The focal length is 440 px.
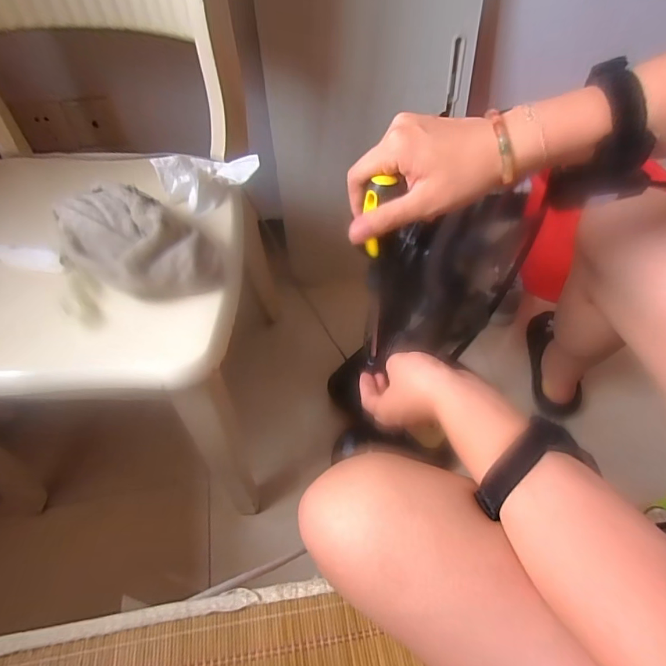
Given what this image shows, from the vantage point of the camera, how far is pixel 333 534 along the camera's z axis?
10.75 inches

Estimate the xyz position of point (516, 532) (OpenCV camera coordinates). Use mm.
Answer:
(112, 121, 257)

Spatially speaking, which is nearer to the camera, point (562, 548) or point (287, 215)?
point (562, 548)

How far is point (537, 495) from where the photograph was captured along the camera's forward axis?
0.252 m

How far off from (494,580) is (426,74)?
0.917 m

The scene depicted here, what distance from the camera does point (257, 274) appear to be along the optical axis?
97.6 centimetres

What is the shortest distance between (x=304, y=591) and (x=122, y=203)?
1.396 ft

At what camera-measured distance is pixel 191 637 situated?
35.2 cm

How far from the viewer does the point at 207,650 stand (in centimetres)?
34.6

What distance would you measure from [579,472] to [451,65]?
0.860m

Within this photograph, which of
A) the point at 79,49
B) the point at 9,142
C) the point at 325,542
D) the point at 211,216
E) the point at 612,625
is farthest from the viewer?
the point at 79,49

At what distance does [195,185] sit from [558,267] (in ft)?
2.755

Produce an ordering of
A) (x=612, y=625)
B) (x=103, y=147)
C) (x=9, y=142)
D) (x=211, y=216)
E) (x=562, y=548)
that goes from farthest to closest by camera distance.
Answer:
(x=103, y=147)
(x=9, y=142)
(x=211, y=216)
(x=562, y=548)
(x=612, y=625)

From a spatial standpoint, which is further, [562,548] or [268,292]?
[268,292]

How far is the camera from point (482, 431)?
305 millimetres

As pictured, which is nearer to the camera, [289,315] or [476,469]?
[476,469]

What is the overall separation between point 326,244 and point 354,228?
75.0 cm

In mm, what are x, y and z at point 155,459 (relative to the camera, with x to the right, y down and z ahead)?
(-319, 231, 811)

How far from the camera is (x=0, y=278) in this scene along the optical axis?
1.622 ft

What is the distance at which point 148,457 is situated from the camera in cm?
80.6

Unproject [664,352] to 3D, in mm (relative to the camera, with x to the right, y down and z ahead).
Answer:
(350, 21, 445)

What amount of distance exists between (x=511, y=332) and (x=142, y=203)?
2.528 feet

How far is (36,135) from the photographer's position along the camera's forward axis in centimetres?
87.8
